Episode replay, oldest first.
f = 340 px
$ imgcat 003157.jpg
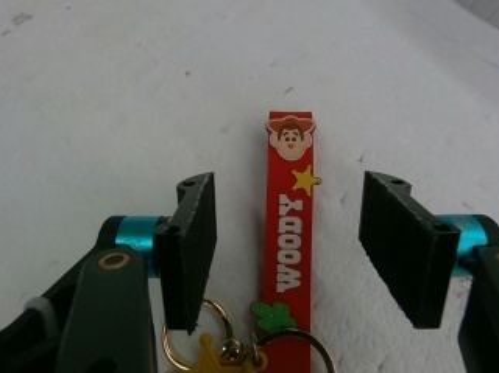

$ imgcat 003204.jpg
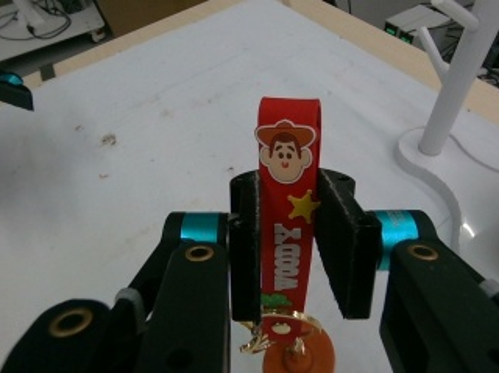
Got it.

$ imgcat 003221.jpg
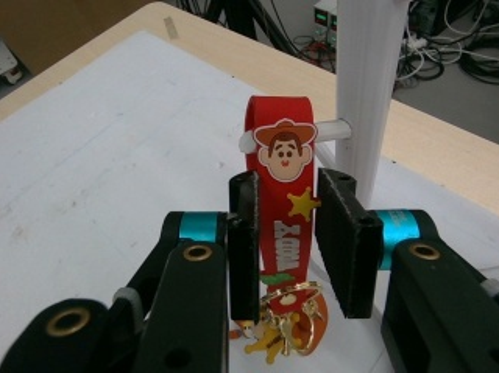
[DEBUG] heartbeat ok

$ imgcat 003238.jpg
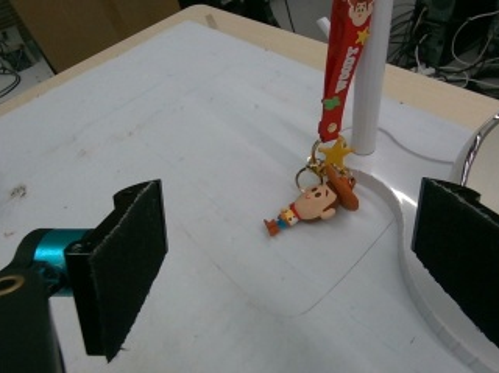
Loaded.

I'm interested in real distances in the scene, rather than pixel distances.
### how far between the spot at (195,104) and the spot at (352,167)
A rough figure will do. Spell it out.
Twenty centimetres.

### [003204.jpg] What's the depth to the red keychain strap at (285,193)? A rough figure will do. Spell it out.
Eleven centimetres.

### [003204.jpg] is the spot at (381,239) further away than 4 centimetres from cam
Yes.

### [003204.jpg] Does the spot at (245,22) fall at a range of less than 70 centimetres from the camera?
Yes.

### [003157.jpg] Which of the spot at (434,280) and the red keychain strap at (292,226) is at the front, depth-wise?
The spot at (434,280).

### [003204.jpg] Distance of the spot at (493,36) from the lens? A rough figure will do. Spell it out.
Twenty-two centimetres.

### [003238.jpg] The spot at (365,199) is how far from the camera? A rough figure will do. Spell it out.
Twenty-seven centimetres.

